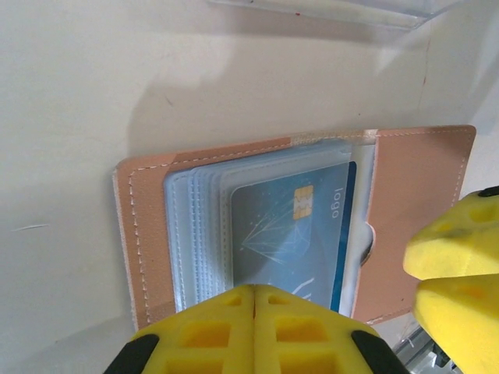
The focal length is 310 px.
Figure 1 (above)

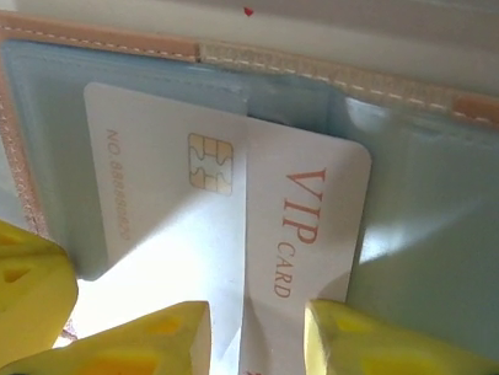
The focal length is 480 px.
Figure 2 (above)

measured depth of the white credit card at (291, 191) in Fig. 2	8.3 centimetres
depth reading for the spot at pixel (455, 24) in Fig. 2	6.5 centimetres
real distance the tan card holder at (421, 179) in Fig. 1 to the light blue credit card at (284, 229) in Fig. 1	8.3 centimetres
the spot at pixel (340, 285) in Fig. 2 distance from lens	9.1 centimetres
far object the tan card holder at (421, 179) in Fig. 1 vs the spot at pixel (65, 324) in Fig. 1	the tan card holder at (421, 179) in Fig. 1
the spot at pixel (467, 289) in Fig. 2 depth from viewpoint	8.2 centimetres
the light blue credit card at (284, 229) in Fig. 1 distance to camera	10.1 centimetres
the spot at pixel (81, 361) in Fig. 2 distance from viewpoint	7.0 centimetres
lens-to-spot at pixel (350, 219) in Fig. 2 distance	8.3 centimetres
